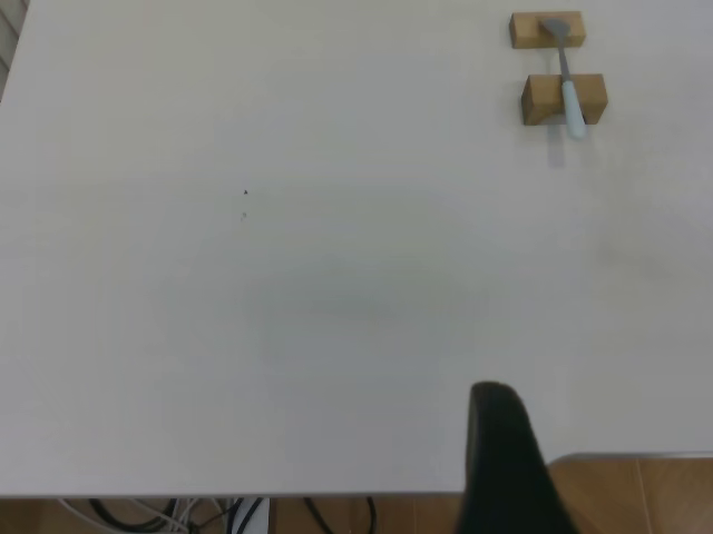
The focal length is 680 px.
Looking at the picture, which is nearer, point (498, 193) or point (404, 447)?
point (404, 447)

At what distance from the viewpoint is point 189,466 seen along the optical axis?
0.47 meters

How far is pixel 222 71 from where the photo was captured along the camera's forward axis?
0.62 m

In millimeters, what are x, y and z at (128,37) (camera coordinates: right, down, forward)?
(-218, -221, 638)

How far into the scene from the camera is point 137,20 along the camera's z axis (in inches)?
25.44

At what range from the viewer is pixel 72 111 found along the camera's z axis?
0.60 meters

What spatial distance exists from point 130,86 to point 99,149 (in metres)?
0.07

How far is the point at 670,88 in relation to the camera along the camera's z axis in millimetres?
607

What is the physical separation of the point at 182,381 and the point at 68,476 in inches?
3.81

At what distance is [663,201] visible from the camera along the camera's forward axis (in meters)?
0.56

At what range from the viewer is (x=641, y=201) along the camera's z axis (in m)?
0.56

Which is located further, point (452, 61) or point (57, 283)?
point (452, 61)

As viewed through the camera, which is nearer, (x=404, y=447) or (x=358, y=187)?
(x=404, y=447)

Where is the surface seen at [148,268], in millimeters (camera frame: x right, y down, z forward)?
(-169, -5, 538)

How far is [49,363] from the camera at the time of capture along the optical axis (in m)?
0.51

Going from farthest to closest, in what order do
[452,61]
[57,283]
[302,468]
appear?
[452,61]
[57,283]
[302,468]

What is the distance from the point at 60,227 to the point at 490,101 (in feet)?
1.24

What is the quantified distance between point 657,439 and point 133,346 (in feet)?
1.25

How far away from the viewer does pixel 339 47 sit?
63.1 cm

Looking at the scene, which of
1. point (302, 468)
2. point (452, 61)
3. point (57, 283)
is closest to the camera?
point (302, 468)

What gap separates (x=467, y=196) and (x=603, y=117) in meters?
0.14

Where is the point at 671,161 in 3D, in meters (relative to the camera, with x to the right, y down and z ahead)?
(0.256, -0.095, 0.575)

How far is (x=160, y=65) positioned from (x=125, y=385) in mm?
299
